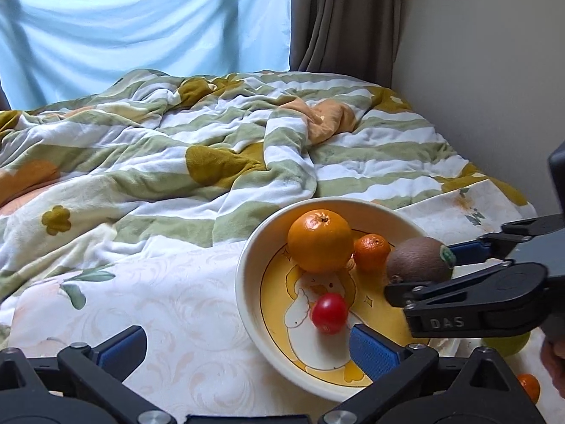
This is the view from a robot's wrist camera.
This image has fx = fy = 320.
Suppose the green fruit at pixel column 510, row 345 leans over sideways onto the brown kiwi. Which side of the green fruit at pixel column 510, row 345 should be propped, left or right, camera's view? Left.
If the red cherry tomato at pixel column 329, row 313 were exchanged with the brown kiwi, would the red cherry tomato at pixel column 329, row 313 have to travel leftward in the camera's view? No.
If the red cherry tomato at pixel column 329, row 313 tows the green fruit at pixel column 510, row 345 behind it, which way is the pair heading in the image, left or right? Left.
